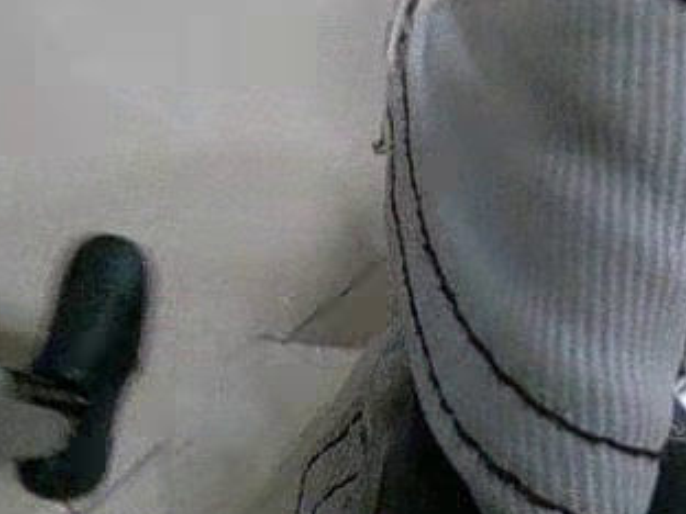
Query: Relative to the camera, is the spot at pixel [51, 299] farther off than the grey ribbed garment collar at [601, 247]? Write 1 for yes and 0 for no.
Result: 1
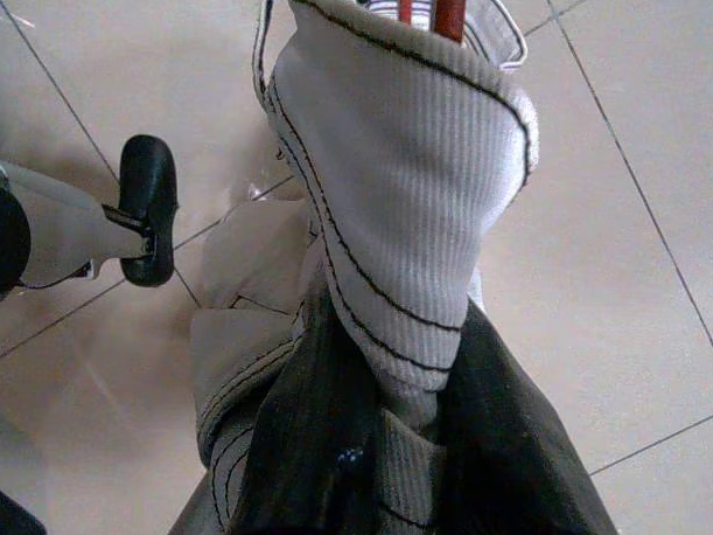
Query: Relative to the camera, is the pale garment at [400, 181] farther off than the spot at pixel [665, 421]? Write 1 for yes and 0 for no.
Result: 0
